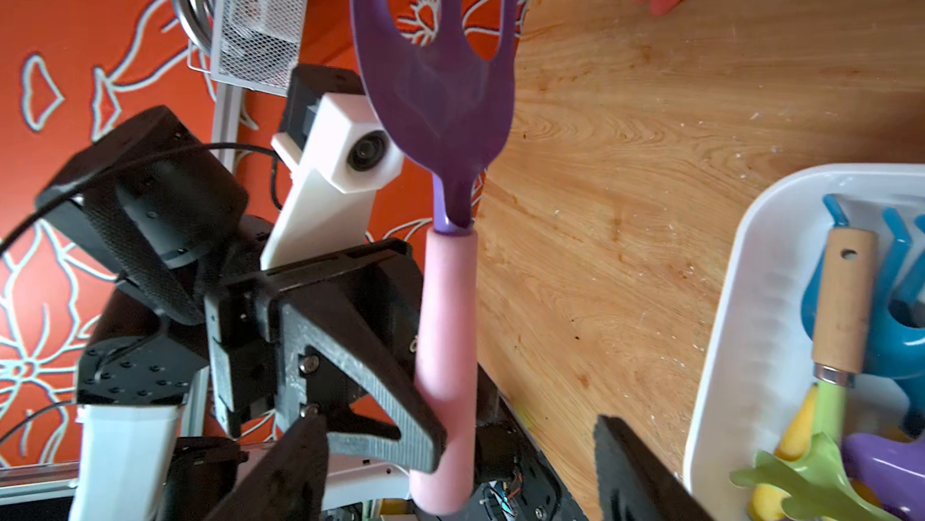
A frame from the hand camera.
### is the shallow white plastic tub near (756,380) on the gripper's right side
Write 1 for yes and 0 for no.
1

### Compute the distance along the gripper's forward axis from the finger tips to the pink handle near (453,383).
42 millimetres

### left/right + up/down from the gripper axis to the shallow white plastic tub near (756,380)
right by 211 millimetres; down by 140 millimetres

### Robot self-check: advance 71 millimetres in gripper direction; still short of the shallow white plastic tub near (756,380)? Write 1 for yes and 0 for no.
1

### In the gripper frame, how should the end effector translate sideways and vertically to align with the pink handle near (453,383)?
left by 6 millimetres; down by 28 millimetres

